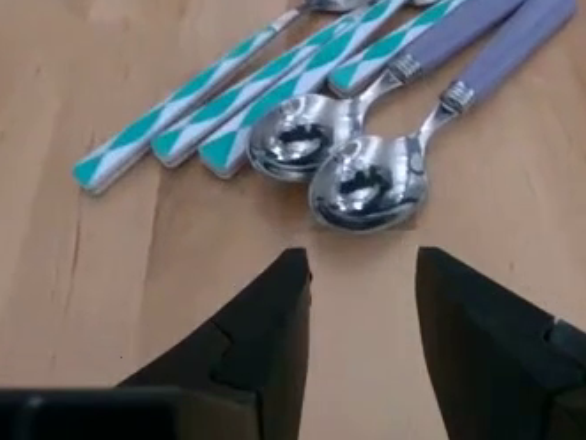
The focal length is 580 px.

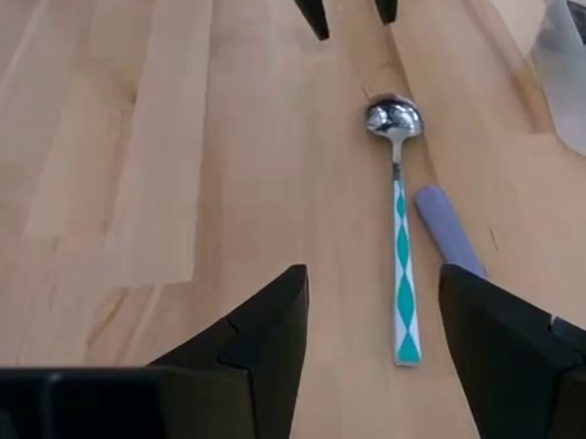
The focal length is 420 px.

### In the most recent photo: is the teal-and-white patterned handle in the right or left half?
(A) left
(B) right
B

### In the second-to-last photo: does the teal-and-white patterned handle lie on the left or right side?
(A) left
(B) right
A

